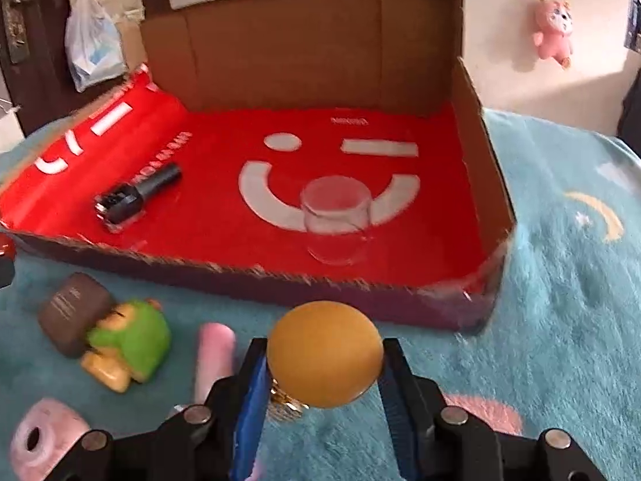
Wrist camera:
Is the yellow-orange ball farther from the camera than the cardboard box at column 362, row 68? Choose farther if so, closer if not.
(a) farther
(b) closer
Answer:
b
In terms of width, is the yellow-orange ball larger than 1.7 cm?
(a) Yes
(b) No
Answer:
a
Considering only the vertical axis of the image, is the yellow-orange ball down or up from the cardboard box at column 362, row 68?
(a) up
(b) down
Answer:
b
